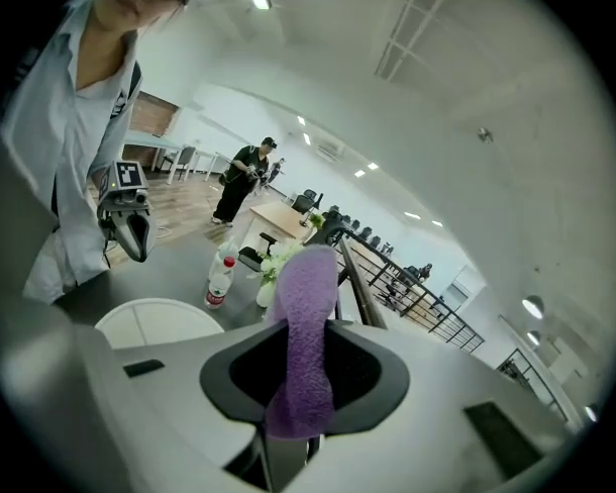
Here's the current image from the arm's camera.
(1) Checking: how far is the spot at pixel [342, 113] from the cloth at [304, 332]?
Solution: ~2660 mm.
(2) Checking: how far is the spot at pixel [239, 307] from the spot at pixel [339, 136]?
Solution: ~2490 mm.
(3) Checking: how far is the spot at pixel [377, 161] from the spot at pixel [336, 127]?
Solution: ~813 mm.
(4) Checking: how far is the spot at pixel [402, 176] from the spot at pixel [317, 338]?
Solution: ~2827 mm.
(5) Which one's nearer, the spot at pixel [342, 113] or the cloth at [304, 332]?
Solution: The cloth at [304, 332].
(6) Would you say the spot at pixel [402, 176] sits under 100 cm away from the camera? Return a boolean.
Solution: False
